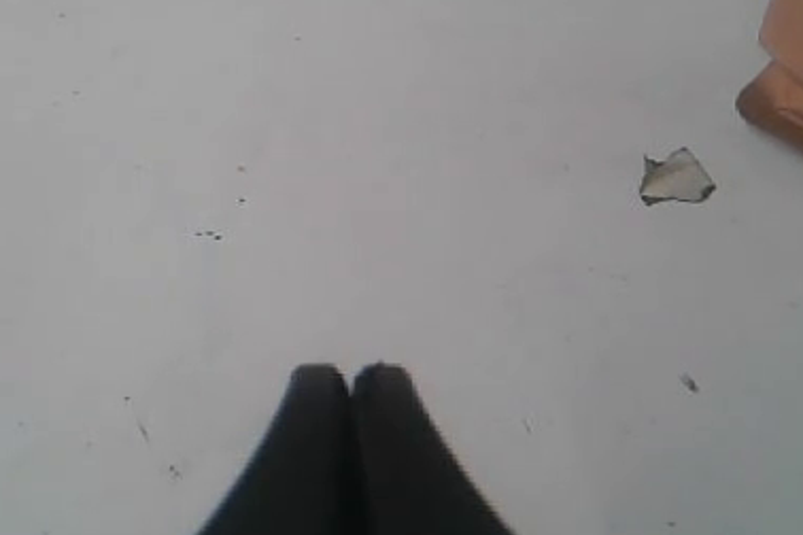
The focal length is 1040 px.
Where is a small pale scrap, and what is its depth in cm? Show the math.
Location: (680, 179)
Edge pixels: (643, 177), (707, 174)
Size in the image = √((707 − 643)² + (177 − 174)²) = 64 px
Actual size ≈ 1.8 cm
Distance = focal length × actual size / size in the image = 1040 × 1.8 / 64 = 29.2 cm
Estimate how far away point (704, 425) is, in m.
0.256
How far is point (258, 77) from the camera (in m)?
0.387
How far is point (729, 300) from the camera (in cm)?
28.0
